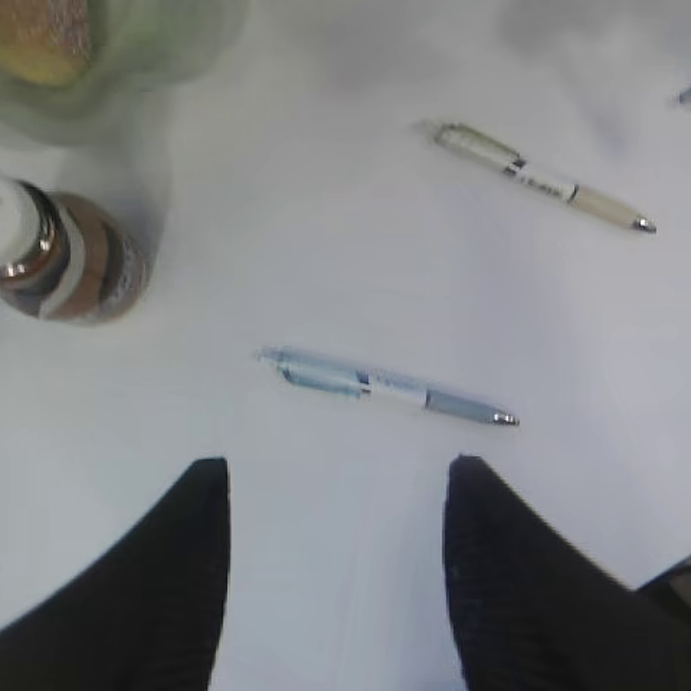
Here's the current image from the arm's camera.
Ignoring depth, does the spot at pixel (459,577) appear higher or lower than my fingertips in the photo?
lower

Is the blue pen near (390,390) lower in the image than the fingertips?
no

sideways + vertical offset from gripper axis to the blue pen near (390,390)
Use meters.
0.032m right and 0.102m down

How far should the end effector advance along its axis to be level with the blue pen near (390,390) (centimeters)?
24.9cm

